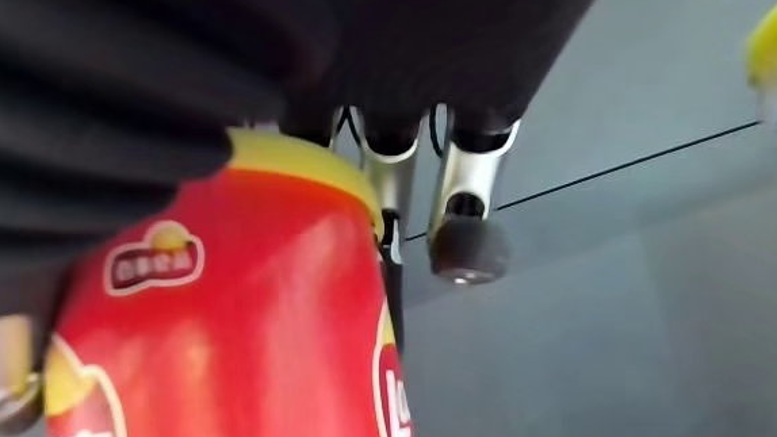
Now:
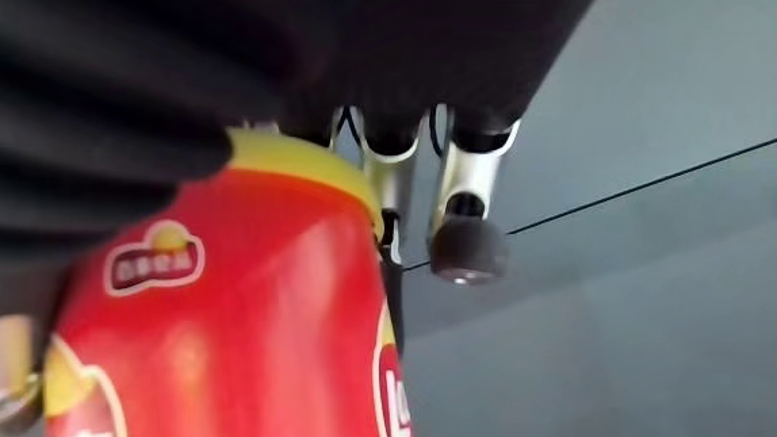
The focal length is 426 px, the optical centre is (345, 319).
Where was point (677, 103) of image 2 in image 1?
[557, 124]
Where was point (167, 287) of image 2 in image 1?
moved
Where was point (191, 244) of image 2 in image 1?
moved
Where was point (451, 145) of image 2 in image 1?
on the gripper
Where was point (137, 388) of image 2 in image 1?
moved
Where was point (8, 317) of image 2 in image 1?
on the gripper
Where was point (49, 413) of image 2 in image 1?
on the gripper
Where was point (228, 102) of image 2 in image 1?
on the gripper
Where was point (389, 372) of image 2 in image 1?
on the gripper
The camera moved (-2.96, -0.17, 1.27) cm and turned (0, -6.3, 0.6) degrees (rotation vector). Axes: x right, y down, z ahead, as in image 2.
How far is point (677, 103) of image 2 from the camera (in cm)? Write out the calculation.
In image 1: (557, 124)
Lens distortion: small
Without the rotation = (557, 124) rotated by (0, 6.3, -0.6) degrees = (617, 109)
Disparity in x = 617 - 677 = -60 px
Pixels from centre = 617 - 345 = 272 px
Depth = (focal length · move right - pixels from centre · move ahead) / disparity = (426 · (-2.96) - 272 · 1.27) / (-60) = (-1260.96 - 345.44) / (-60) = -1606.4 / (-60) = 26.8 cm
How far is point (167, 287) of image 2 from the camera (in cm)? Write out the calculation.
In image 1: it moved, so can't triangulate
Estimated depth ≈ 6.7 cm
